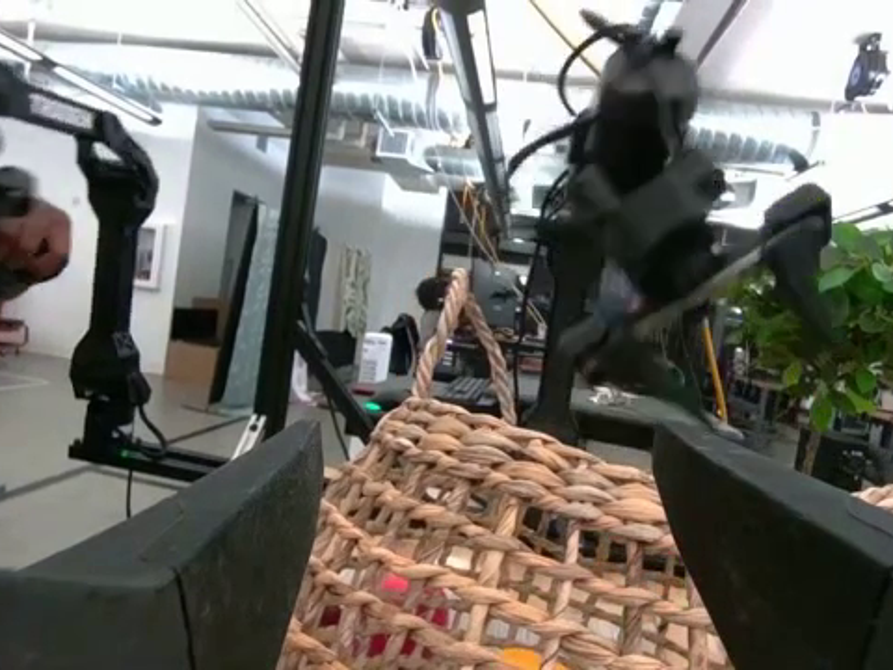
[request] By how much should the gripper move forward to bring its tips level with the basket at (x=492, y=564)? Tell me briefly.
[reply] Estimated 75 millimetres.
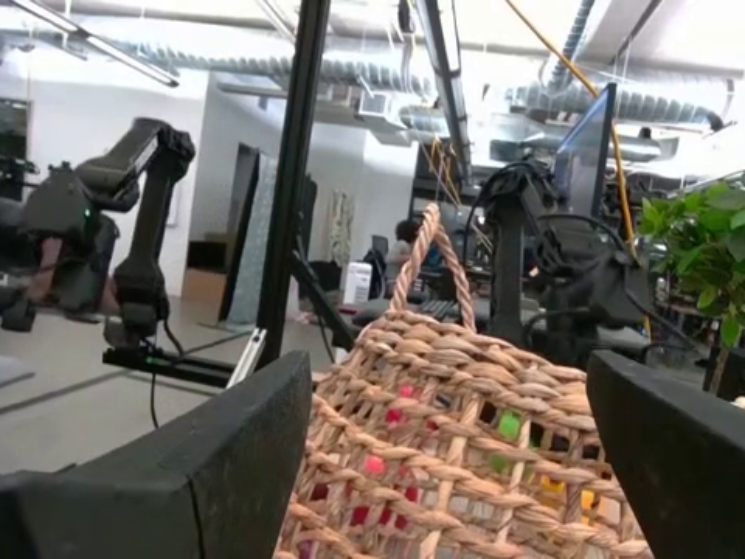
[request] By how much should the gripper move forward to bring its tips level with the basket at (x=517, y=503)? Tell me briefly.
[reply] Estimated 56 millimetres.
